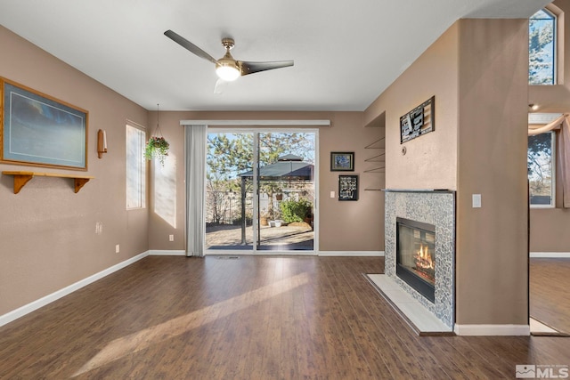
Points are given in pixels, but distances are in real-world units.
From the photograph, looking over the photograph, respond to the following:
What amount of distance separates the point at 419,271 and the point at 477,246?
835 millimetres

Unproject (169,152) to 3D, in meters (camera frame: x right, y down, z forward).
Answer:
(-2.19, -0.71, 5.45)

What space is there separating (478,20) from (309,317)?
3.13 meters

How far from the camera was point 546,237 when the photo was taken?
534 cm

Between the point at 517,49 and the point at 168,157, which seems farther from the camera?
the point at 168,157

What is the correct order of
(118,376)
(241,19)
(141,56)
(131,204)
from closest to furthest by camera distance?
(118,376), (241,19), (141,56), (131,204)

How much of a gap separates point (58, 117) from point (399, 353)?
165 inches

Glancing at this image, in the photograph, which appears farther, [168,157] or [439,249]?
[168,157]

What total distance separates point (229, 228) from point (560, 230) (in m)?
6.18

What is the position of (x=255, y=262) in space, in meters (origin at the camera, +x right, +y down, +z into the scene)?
(-0.51, 1.25, 4.91)

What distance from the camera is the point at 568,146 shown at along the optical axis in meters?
5.09

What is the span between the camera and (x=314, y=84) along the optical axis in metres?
4.04

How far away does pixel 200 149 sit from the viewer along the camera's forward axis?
5.39 m

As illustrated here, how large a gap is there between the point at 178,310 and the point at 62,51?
304 centimetres

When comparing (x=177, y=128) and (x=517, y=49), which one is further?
(x=177, y=128)

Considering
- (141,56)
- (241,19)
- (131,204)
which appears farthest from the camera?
(131,204)

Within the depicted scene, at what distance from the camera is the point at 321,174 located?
5477mm

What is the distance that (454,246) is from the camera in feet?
8.32

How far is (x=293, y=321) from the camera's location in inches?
108

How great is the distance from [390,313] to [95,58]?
4.26 meters

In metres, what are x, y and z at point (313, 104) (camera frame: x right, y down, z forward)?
(0.51, -1.49, 5.02)

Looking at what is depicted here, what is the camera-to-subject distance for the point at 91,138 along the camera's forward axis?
3873mm

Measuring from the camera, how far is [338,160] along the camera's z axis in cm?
547
